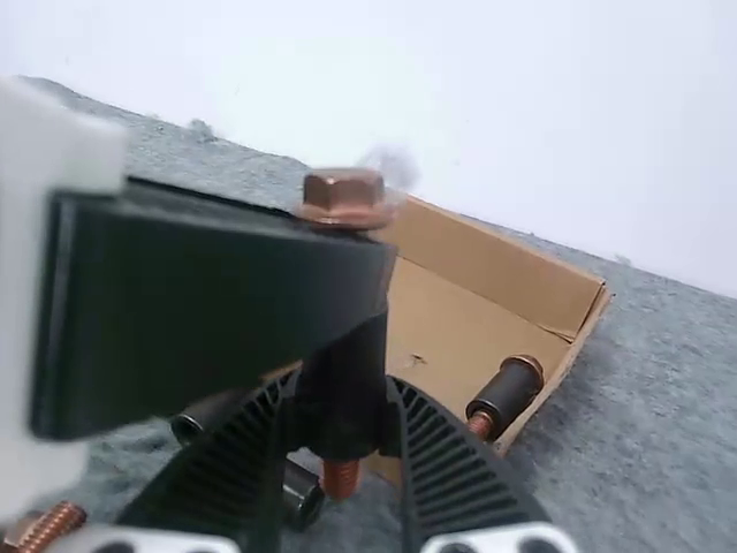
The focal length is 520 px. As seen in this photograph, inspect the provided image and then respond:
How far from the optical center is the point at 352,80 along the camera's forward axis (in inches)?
16.70

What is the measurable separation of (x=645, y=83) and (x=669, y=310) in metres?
0.151

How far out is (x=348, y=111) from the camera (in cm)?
43.7

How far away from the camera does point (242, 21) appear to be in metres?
0.444

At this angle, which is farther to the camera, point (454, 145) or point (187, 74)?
point (187, 74)

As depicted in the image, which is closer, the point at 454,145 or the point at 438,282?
the point at 438,282

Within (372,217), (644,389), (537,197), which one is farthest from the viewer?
(537,197)

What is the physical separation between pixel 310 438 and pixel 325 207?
0.171ft

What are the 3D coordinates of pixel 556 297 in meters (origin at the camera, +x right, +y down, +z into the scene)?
(0.101, 0.012, 0.295)

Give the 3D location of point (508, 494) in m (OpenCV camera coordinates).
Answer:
(0.022, 0.036, 0.087)

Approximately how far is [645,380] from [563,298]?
6.0 centimetres

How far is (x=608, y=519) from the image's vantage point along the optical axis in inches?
7.83

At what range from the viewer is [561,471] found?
0.707ft

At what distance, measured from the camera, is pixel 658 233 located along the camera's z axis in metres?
0.373

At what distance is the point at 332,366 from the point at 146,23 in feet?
1.631

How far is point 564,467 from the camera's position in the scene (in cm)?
21.8

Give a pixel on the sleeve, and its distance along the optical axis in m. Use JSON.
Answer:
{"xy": [346, 422], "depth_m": 0.114}

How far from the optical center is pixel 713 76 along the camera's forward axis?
1.054 ft
